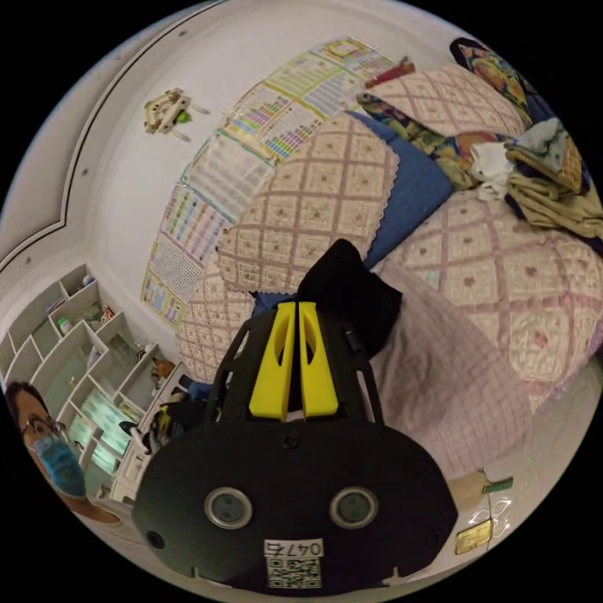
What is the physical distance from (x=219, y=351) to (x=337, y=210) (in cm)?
126.9

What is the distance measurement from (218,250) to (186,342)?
3.211 feet

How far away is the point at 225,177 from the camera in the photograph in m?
1.18

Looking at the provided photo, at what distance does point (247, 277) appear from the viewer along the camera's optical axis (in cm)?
107.5

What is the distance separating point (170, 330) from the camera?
2078 millimetres

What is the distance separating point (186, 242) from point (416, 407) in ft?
6.77

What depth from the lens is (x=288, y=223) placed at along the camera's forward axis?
2.833 feet

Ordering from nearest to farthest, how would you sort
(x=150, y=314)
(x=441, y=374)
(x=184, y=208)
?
(x=441, y=374) < (x=184, y=208) < (x=150, y=314)

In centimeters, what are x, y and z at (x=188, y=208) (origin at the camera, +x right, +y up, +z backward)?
(-109.6, 91.1, -131.5)

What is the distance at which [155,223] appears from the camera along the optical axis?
1.38 meters

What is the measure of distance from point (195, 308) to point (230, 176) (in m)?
1.14

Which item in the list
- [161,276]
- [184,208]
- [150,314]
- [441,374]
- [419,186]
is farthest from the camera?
[150,314]

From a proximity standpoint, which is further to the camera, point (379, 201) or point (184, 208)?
point (184, 208)

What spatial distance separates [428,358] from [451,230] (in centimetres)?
56.1

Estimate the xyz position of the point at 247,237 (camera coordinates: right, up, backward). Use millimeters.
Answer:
(-341, 401, -975)

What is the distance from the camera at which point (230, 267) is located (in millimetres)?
1118

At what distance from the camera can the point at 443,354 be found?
33.8 cm

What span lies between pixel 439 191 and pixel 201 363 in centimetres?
215.2

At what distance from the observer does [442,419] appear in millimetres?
253

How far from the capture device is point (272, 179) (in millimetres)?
836

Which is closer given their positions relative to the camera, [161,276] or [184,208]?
[184,208]

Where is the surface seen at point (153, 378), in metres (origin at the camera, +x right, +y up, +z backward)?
(-2.364, -1.144, -2.018)

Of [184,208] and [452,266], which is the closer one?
[452,266]
